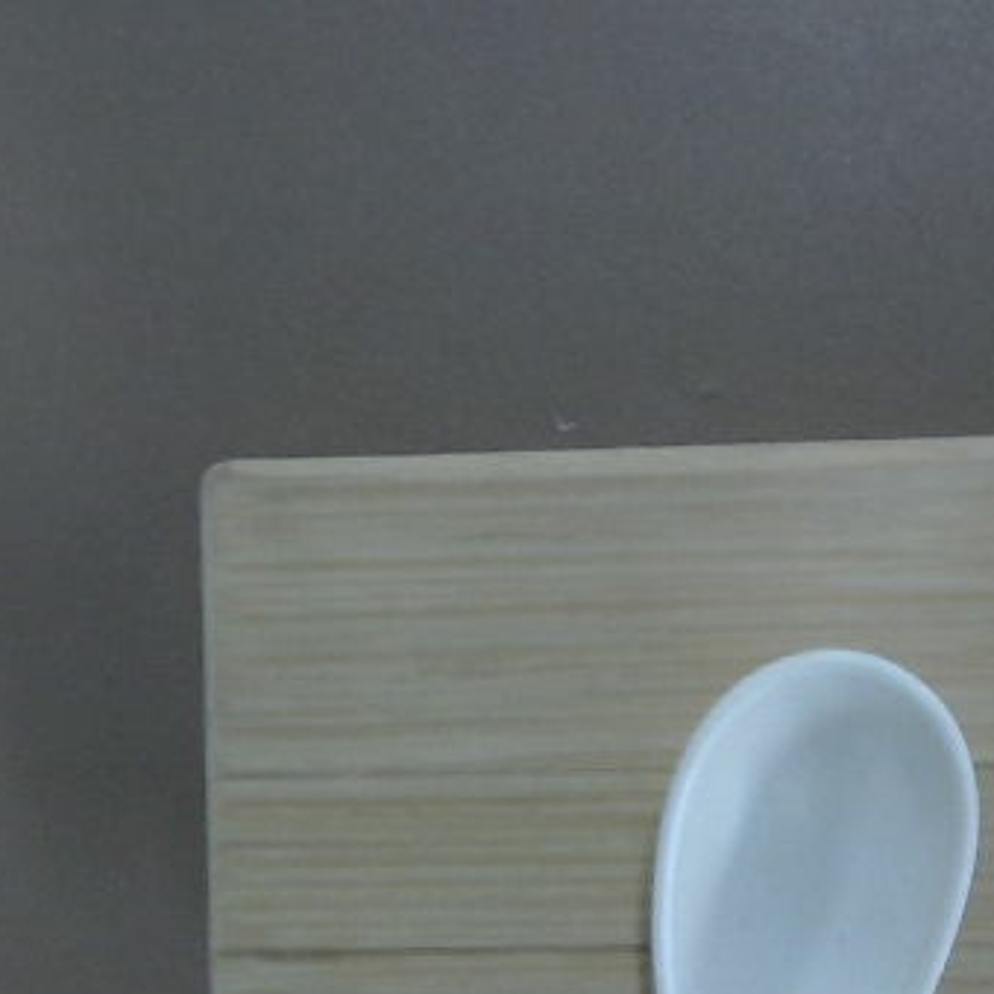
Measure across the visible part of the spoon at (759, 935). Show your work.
Actual size ≈ 3.8 cm
Endpoints: (652, 935), (954, 935)
Size in the image = 954 - 652 = 302 px
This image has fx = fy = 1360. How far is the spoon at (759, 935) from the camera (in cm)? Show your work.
Distance from the camera = focal length · actual size / size in the image = 1360 · 3.8 / 302 = 17.1 cm
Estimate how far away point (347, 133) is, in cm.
19.3
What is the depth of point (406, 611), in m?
0.175
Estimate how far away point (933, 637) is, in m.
0.172
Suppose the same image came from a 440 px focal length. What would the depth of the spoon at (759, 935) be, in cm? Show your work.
Distance from the camera = focal length · actual size / size in the image = 440 · 3.8 / 302 = 5.5 cm
